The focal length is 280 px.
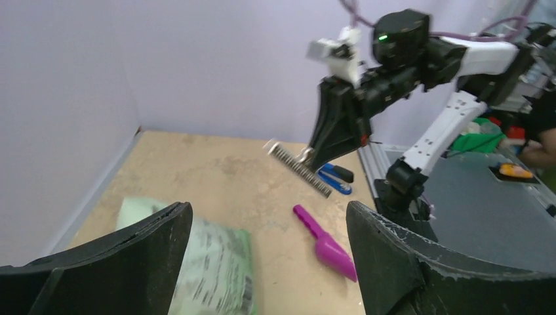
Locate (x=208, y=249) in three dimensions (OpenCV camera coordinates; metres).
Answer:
(-0.121, 0.145, 0.460)

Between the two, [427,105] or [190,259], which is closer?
[190,259]

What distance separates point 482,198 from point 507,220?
0.081 metres

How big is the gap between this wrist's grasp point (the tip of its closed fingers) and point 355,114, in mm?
278

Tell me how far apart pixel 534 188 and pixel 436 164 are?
306mm

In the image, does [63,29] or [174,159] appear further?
[174,159]

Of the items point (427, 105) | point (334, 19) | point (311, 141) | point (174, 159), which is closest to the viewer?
point (311, 141)

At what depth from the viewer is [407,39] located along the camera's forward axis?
355mm

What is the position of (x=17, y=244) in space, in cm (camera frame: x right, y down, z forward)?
(-47.6, 15.1, 50.2)

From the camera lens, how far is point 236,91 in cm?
87.3

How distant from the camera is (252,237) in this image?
647 mm

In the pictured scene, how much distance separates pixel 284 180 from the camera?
0.802m

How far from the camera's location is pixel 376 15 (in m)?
0.753

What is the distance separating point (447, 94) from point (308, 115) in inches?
17.39

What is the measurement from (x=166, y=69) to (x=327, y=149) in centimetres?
63.9

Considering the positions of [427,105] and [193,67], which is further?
[427,105]

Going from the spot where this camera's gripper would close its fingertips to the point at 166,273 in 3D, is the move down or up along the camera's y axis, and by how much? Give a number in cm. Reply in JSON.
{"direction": "down", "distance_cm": 2.2}

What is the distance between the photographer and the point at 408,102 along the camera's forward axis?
899 mm

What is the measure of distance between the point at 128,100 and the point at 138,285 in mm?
902

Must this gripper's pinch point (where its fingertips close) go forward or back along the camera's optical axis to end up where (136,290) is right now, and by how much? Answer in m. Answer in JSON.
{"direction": "back", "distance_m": 0.057}

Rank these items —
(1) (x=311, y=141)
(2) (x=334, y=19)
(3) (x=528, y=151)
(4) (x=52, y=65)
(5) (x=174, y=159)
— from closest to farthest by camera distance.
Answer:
(1) (x=311, y=141) < (4) (x=52, y=65) < (2) (x=334, y=19) < (5) (x=174, y=159) < (3) (x=528, y=151)

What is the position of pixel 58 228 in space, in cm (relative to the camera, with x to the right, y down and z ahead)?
(-48.0, 14.7, 59.8)

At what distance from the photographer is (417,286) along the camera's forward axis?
7.1cm

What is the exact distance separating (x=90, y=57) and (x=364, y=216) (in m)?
0.783

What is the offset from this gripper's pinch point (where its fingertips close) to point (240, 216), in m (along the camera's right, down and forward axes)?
(-0.093, 0.113, 0.540)

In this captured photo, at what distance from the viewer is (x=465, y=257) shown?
81 mm

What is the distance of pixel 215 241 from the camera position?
1.546ft
